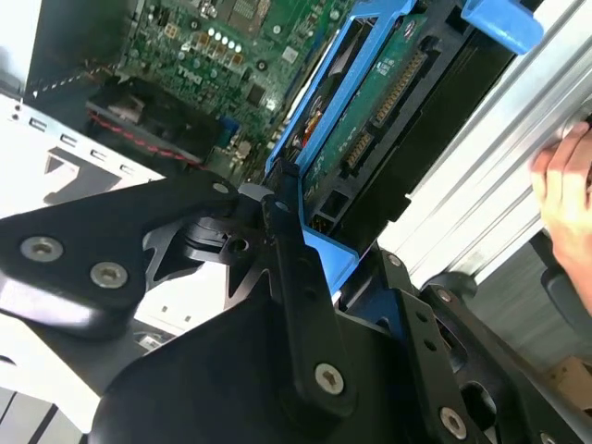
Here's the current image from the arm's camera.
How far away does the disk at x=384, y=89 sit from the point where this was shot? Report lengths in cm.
Close to 11.3 cm.

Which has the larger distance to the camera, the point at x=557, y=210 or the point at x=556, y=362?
My answer is the point at x=556, y=362.

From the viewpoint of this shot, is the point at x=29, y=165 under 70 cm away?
yes

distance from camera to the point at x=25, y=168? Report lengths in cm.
The depth is 46.6 cm.

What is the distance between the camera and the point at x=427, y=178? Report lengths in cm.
Estimated at 45.1 cm.

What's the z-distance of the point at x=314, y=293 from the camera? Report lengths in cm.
About 8.2 cm from the camera.

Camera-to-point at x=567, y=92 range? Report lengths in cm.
Depth: 39.1 cm.

